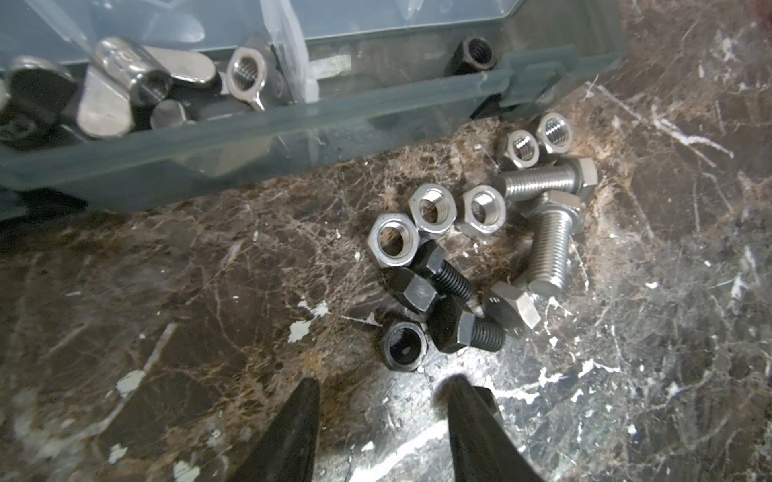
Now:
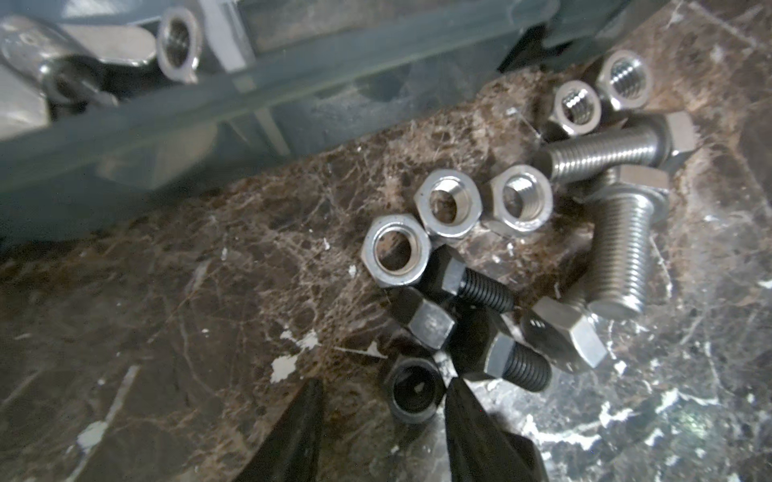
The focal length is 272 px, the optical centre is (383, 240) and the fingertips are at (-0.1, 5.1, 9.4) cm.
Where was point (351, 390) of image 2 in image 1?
[352, 351]
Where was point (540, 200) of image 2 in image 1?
[497, 211]
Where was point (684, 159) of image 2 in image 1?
[593, 190]
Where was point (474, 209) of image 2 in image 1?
[451, 214]
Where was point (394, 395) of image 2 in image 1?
[389, 350]
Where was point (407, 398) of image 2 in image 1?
[398, 356]
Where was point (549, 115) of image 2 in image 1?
[504, 152]
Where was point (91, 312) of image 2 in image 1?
[137, 276]
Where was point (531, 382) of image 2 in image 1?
[492, 344]
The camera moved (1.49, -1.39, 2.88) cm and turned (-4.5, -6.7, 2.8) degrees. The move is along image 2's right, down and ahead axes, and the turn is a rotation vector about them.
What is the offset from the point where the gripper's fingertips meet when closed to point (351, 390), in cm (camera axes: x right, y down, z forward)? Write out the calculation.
Match in image 1: (352, 351)
Lens distortion: small
With the camera's turn undone = (352, 351) rotated by (4.5, 6.7, -2.8) degrees = (389, 327)
Parallax in y = 327 - 390 = -63 px
Pixels from centre = 327 - 240 = 87 px
Depth = (focal length * move down - pixels from centre * move ahead) / parallax = (272 * (-1.39) - 87 * 2.88) / (-63) = (-378.08 - 250.56) / (-63) = -628.64 / (-63) = 10.0 cm
Right of the camera: about -1.2 cm
Down from the camera: about 5.2 cm
Offset = (right, down, depth) - fingertips = (-1.2, 5.2, 10.0) - (-0.1, 5.1, 9.4) = (-1.1, 0.1, 0.6) cm
Would the fingertips close on that exact spot? yes
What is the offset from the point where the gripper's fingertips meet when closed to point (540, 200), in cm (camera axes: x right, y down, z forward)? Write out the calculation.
Match in image 1: (497, 211)
Lens distortion: small
With the camera's turn undone = (497, 211) rotated by (4.5, 6.7, -2.8) degrees = (536, 180)
Parallax in y = 180 - 200 = -20 px
Pixels from centre = 180 - 240 = -60 px
Depth = (focal length * move down - pixels from centre * move ahead) / parallax = (272 * (-1.39) - (-60) * 2.88) / (-20) = (-378.08 - (-172.8)) / (-20) = -205.28 / (-20) = 10.3 cm
Right of the camera = (x - centre x) * depth / focal length = (540 - 383) * 10.3 / 272 = 5.9 cm
Down from the camera = (y - centre y) * depth / focal length = (200 - 240) * 10.3 / 272 = -1.5 cm
Offset = (right, down, depth) - fingertips = (5.9, -1.5, 10.3) - (-0.1, 5.1, 9.4) = (6.0, -6.6, 0.9) cm
Would the fingertips close on that exact spot? no
